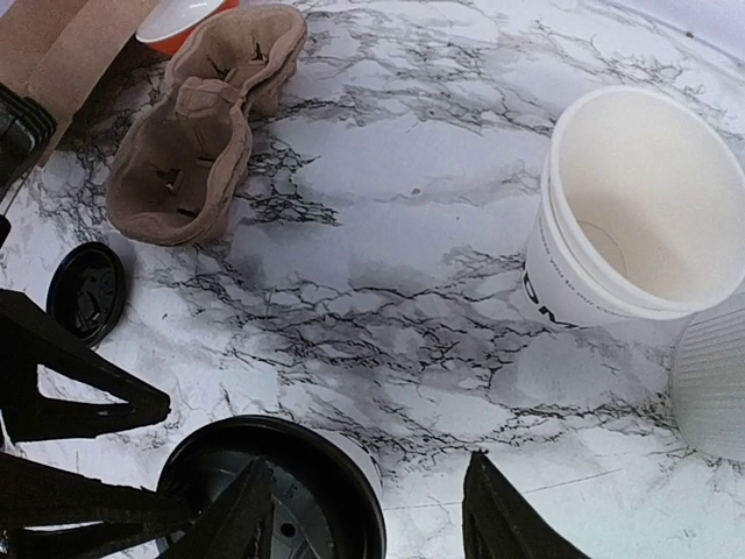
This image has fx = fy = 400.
* **end effector lateral offset to the lid @ 86,296:** Left: 232mm
* **L/R offset from the gripper to the ribbed white tub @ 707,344:** Right: 194mm
* **fingers to the ribbed white tub forward along the gripper's axis:** 71mm
* **the lid @ 86,296 offset from the gripper tips along pointing direction:** 186mm
